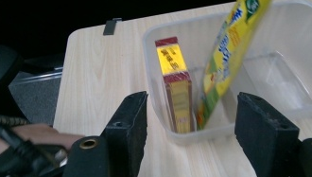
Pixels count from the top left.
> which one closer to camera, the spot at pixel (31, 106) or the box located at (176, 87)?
Measured from the camera, the closer of the spot at pixel (31, 106) and the box located at (176, 87) is the box located at (176, 87).
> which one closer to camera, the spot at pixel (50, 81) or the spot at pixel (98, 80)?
Measured from the camera, the closer of the spot at pixel (50, 81) and the spot at pixel (98, 80) is the spot at pixel (98, 80).
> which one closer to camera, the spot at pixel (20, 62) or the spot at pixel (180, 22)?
Measured from the camera, the closer of the spot at pixel (20, 62) and the spot at pixel (180, 22) is the spot at pixel (180, 22).
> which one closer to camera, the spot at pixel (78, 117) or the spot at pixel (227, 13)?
Measured from the camera, the closer of the spot at pixel (78, 117) and the spot at pixel (227, 13) is the spot at pixel (227, 13).
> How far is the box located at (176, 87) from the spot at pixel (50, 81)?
From the box located at (176, 87) to the spot at pixel (50, 81) it is 48 in.
